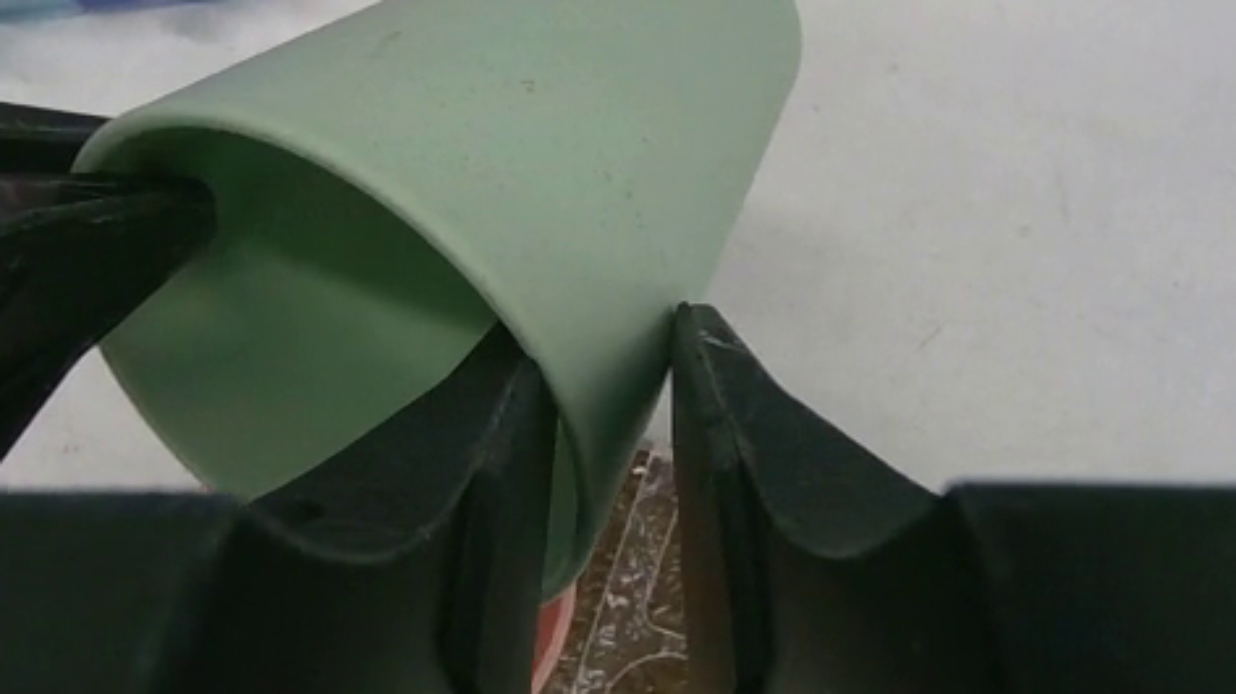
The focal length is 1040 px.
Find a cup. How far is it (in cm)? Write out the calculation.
Pixel: (517, 145)
Opposite edges: (196, 85), (697, 298)
Span in pixels = √((697 - 196)² + (298 - 85)²) = 544 px
Actual span ≈ 7.1 cm
Distance from the camera = focal length · actual span / span in pixels = 1040 · 7.1 / 544 = 13.6 cm
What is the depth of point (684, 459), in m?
0.088
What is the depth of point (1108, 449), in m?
0.407
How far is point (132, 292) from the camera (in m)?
0.148
